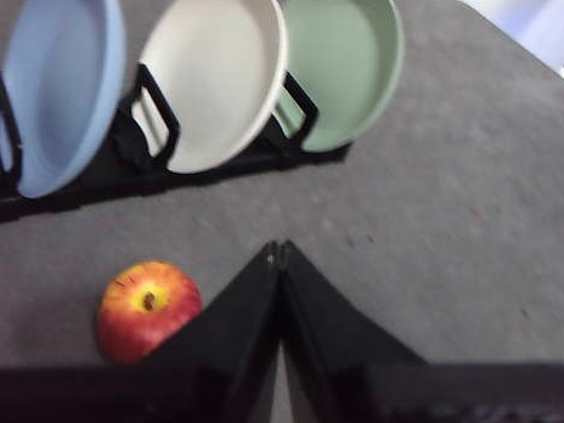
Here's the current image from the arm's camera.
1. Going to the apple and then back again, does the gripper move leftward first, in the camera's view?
yes
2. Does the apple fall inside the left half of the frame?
yes
